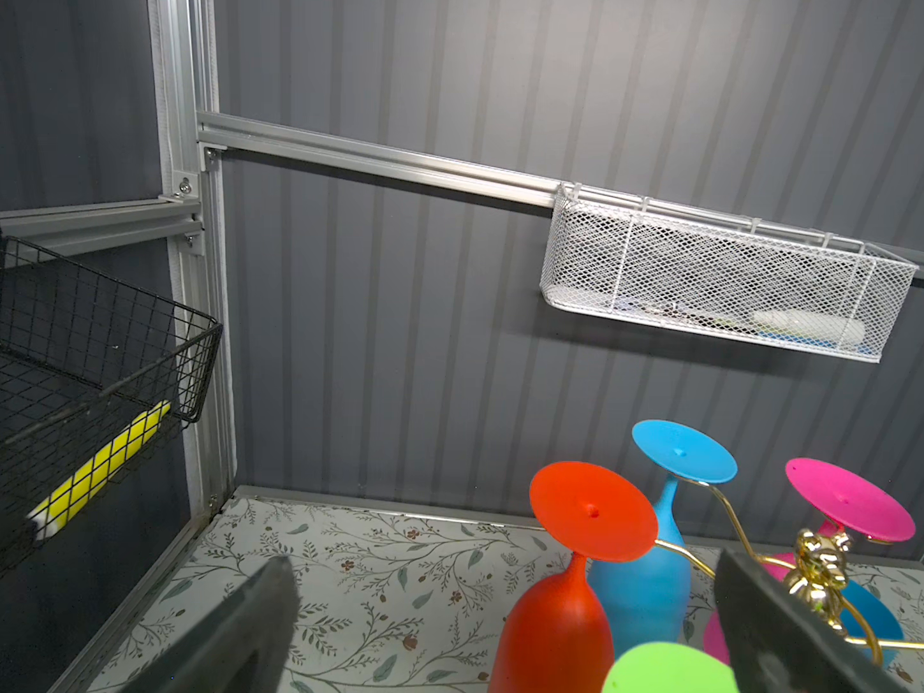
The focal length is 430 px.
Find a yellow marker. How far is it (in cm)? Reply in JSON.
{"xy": [57, 509], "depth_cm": 22.9}
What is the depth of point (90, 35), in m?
0.375
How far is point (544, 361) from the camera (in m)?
0.617
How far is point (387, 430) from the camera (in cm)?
64.5
